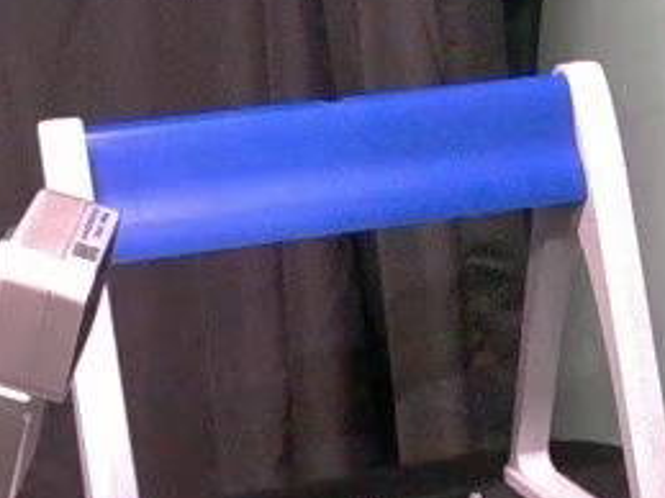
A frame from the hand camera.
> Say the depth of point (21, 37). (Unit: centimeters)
approx. 111.3 centimeters
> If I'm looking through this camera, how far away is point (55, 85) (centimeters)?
approx. 112.3 centimeters
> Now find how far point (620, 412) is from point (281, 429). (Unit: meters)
approx. 0.554 meters
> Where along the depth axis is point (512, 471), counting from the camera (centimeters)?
approx. 69.0 centimeters
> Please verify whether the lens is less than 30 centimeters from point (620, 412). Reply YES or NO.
NO
